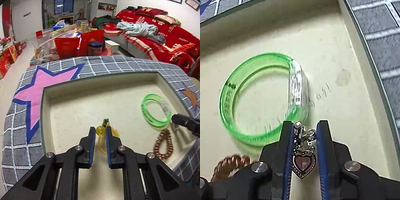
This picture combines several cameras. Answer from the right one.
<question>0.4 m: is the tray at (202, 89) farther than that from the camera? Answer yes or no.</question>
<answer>No</answer>
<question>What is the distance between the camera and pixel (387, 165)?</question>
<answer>0.119 m</answer>
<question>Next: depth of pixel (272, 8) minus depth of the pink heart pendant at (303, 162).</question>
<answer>0.060 m</answer>
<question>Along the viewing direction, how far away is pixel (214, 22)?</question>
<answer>0.192 m</answer>
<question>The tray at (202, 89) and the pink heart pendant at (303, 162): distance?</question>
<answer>0.134 m</answer>
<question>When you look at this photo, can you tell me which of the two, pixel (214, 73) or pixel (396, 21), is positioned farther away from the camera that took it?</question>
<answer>Pixel (214, 73)</answer>
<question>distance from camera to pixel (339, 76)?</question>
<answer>0.155 m</answer>
